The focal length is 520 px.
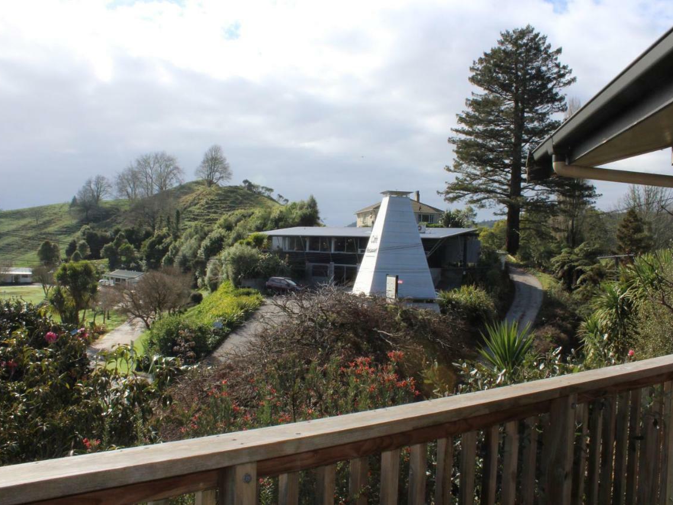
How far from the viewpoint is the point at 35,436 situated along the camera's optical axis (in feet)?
9.97

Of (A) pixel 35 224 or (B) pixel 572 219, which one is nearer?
(B) pixel 572 219

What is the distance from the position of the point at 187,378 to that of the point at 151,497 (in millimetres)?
4271

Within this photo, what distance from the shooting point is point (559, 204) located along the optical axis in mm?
31761

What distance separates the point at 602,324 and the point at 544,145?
6.68m

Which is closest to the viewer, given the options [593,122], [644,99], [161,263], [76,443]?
[644,99]

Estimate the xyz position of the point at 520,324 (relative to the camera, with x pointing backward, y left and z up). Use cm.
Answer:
(-2213, -787, -306)

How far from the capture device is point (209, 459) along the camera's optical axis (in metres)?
1.00

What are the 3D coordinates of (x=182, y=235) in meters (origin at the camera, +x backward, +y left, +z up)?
(-54.65, 16.32, 1.75)

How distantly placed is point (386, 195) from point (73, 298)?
640 inches

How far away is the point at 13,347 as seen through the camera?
3.83 m

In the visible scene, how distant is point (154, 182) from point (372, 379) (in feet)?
259

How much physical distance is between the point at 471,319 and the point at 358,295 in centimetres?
1334

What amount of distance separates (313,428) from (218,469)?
229 millimetres

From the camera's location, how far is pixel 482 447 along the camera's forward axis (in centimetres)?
251

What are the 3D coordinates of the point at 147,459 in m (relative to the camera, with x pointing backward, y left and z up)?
(-0.95, 0.35, -0.38)

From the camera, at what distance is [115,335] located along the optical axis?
104ft

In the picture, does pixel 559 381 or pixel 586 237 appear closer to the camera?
pixel 559 381

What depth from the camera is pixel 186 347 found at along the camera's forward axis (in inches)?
271

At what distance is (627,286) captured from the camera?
30.3ft

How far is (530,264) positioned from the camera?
32.7 meters

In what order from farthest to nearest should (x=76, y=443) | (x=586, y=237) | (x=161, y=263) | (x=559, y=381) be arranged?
(x=161, y=263)
(x=586, y=237)
(x=76, y=443)
(x=559, y=381)
